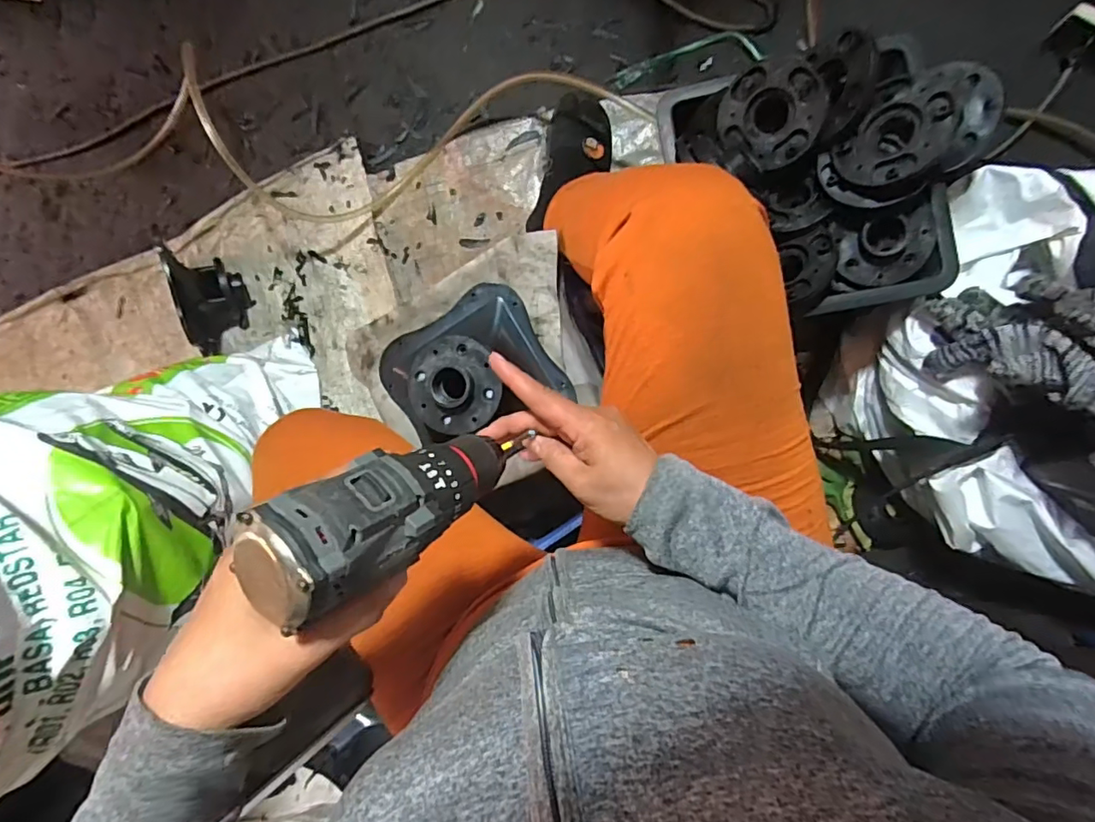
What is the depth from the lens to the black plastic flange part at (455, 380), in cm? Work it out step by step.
Edge pixels: (453, 334), (453, 436)
Physical size across the view: about 9.9 cm
Size in pixels = 436 - 334 = 102 px
Focal length: about 550 px
Distance from the camera = focal length * physical size / size in pixels = 550 * 9.9 / 102 = 53.4 cm
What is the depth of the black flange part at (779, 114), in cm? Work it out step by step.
Edge pixels: (774, 59), (774, 171)
Physical size across the view: about 11.0 cm
Size in pixels = 171 - 59 = 112 px
Distance from the camera = focal length * physical size / size in pixels = 550 * 11.0 / 112 = 54.0 cm
